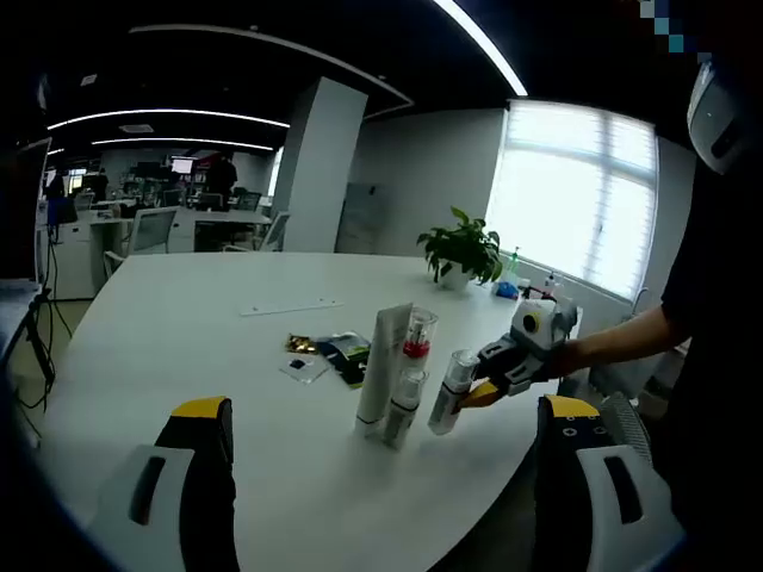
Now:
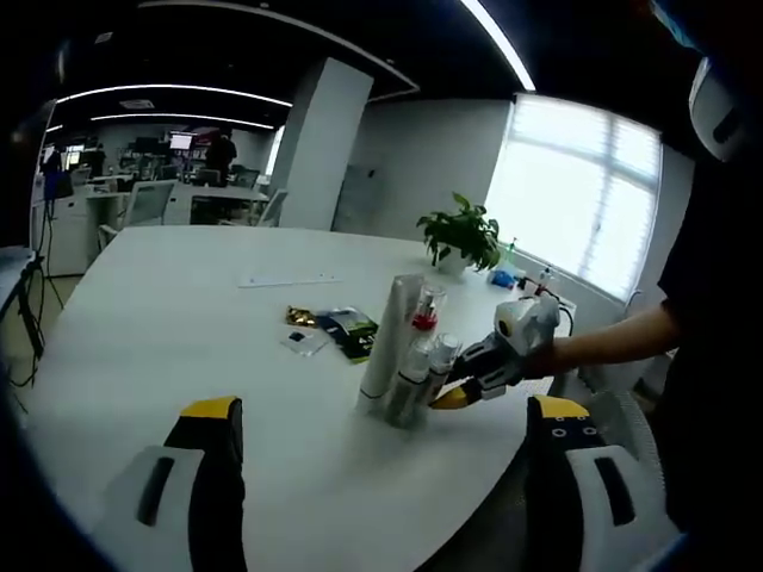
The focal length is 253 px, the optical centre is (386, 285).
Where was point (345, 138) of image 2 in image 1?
[343, 157]
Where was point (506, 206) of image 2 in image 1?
[506, 216]
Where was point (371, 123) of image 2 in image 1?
[368, 140]
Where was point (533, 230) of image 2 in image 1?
[535, 237]
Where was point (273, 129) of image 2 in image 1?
[273, 150]
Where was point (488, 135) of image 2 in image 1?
[484, 144]
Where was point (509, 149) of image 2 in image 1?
[506, 157]
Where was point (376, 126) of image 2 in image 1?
[373, 143]
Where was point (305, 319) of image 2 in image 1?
[306, 347]
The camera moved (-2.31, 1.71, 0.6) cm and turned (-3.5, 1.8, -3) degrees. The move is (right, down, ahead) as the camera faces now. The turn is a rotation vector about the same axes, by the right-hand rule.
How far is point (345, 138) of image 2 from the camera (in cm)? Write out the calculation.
Match in image 1: (343, 157)
Lens distortion: too large to triangulate
Depth ~ 275.1 cm
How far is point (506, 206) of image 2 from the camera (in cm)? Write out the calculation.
Match in image 1: (506, 216)
Lens distortion: too large to triangulate
Depth ~ 230.7 cm
